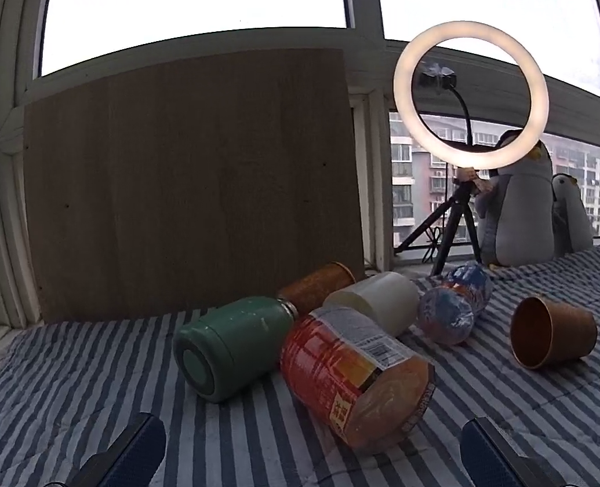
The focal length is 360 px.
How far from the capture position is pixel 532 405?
9.42 inches

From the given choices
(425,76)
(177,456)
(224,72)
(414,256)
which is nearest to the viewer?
(177,456)

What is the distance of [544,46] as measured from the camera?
68.6 centimetres

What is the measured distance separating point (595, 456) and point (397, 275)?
10.95 inches

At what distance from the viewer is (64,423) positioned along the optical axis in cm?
25.7

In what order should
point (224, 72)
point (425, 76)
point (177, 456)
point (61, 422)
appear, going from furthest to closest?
point (425, 76) → point (224, 72) → point (61, 422) → point (177, 456)

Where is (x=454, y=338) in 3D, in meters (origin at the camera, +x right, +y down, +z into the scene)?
(0.170, 0.100, 0.356)

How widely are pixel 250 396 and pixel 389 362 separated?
15.5cm

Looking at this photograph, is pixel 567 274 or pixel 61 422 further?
pixel 567 274

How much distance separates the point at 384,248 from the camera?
656 mm

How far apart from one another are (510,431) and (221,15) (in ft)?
2.392

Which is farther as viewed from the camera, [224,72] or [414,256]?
[414,256]

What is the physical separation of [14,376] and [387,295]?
48.7 centimetres

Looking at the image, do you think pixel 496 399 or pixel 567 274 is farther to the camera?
pixel 567 274

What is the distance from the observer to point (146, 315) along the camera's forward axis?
524 millimetres

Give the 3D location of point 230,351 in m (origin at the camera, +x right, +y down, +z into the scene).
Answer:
(-0.059, 0.090, 0.286)

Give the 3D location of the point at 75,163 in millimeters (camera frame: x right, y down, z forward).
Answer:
(-361, -147, 489)

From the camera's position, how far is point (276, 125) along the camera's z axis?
21.12 inches

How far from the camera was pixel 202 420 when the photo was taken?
0.271 metres

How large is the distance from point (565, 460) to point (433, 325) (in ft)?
0.701

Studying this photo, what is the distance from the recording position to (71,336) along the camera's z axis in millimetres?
433

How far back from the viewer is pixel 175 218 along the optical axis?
0.522m

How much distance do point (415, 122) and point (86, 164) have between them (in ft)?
1.790
